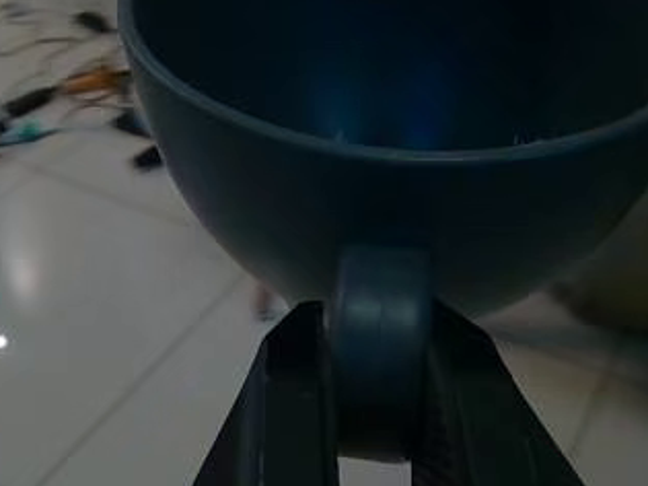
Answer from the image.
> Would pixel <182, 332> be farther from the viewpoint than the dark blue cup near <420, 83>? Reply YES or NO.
YES
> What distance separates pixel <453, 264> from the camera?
10.5 centimetres
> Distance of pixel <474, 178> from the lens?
9.3 centimetres
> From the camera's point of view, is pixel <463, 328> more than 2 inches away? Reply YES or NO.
YES
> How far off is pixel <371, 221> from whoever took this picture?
9.9 centimetres
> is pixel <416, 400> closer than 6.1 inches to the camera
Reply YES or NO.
YES
